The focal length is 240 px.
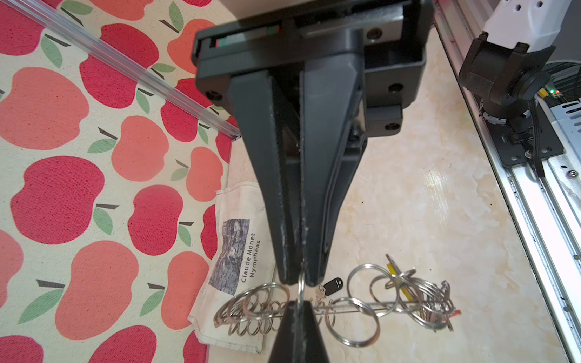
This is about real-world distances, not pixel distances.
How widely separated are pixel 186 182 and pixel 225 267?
32.0cm

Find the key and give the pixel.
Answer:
(319, 291)

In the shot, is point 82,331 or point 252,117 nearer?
point 252,117

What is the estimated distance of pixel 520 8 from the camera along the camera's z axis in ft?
0.839

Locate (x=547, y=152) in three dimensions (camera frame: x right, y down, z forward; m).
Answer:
(0.376, -0.040, 0.331)

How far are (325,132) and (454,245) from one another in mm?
404

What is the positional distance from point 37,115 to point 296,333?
75.6 cm

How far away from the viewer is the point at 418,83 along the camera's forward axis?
0.101 meters

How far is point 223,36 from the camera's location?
0.346ft

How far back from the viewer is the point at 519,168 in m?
0.352

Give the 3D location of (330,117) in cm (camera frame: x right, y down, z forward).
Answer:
(1.4, -2.1, 8.3)

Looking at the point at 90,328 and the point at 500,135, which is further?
the point at 90,328

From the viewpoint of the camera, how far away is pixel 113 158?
0.637m

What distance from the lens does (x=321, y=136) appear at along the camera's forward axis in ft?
0.276

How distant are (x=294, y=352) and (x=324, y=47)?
3.66 inches

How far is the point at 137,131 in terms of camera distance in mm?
700

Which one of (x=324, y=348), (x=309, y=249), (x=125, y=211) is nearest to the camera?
(x=324, y=348)

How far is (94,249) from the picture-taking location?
1.846 feet
